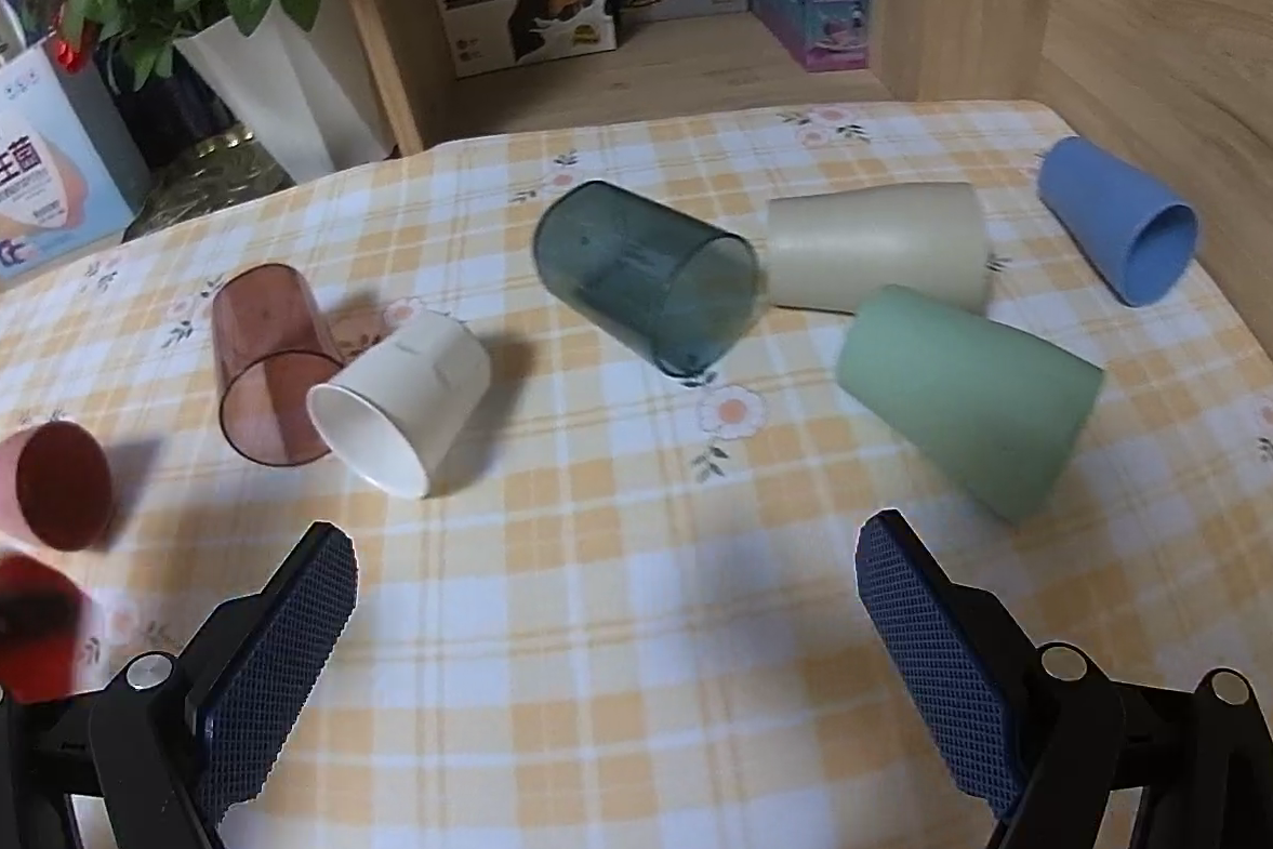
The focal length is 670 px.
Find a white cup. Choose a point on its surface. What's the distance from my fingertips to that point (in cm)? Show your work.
Where the fingertips would meet: pixel (605, 538), depth ≈ 12.9 cm
White cup: pixel (397, 408), depth ≈ 25.3 cm
Ahead = object depth − fingertip depth = 25.3 − 12.9 = 12.4 cm
Right of the fingertips ≈ -8.0 cm
Down from the fingertips ≈ -1.5 cm
Distance = √(ahead² + right² + down²) = √(12.4² + (-8.0)² + (-1.5)²) = 14.8 cm
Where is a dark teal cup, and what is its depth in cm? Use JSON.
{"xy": [674, 286], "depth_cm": 27.1}
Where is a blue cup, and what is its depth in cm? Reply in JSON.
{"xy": [1100, 212], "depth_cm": 29.6}
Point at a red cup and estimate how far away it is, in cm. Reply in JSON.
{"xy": [43, 486], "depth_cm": 25.4}
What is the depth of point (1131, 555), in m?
0.211
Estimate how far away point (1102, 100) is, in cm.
38.9
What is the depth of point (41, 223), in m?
0.554
